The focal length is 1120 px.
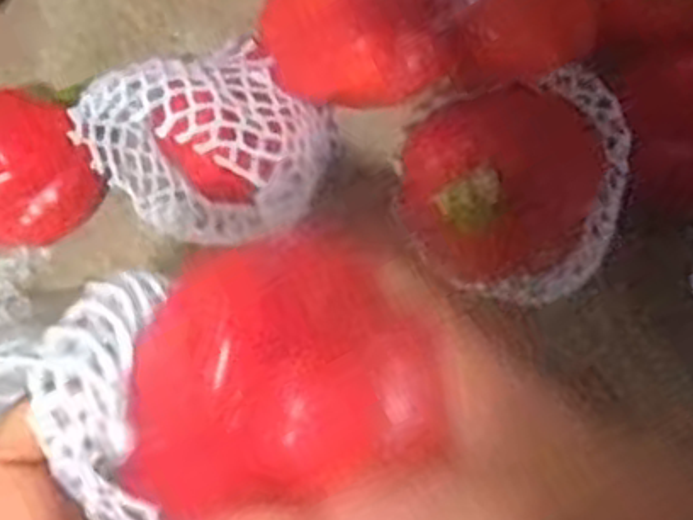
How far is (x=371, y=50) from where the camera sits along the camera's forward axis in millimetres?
526

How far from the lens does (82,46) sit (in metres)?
0.636

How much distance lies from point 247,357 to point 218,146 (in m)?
0.215

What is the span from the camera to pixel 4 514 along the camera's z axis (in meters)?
0.314

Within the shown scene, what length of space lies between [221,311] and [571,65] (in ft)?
0.996

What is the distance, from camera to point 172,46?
636 millimetres

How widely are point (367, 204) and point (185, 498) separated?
1.060 ft

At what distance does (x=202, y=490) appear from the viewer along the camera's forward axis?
0.304 metres

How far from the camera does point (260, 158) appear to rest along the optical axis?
20.13 inches

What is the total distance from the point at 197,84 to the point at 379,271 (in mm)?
198

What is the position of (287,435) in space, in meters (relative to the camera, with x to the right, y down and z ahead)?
(-0.016, 0.046, 0.299)

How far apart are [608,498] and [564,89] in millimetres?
270

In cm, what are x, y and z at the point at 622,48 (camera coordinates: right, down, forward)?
(13.5, -10.6, 56.0)

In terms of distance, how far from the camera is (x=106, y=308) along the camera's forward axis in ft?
1.072

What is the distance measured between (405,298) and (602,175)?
24.6 cm

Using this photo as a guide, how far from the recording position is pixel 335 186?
608 millimetres

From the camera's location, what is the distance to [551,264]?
0.563 metres

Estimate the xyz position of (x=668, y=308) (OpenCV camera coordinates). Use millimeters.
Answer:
(162, 23, 584)
